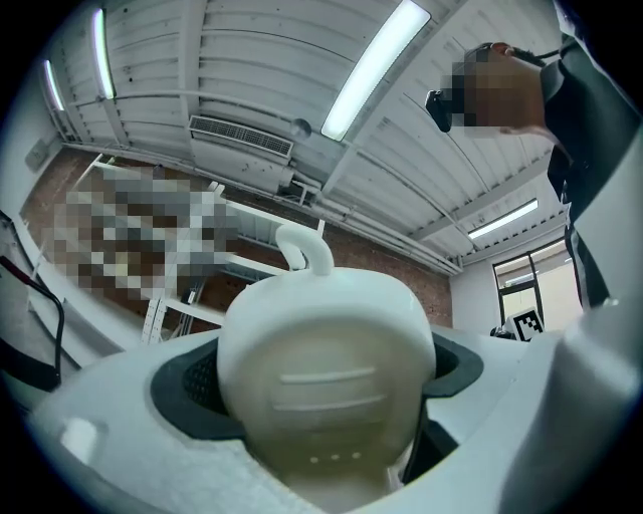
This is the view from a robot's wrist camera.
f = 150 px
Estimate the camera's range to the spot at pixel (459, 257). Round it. About 290 centimeters
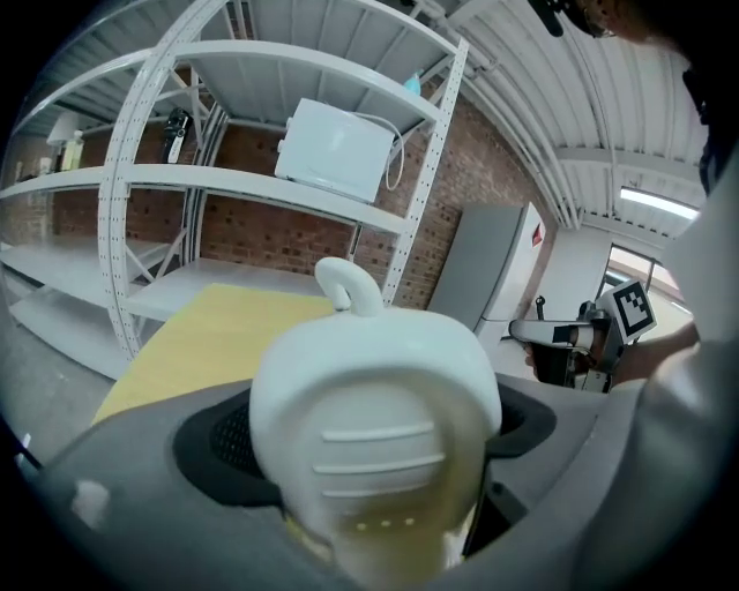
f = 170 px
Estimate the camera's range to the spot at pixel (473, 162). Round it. About 120 centimeters
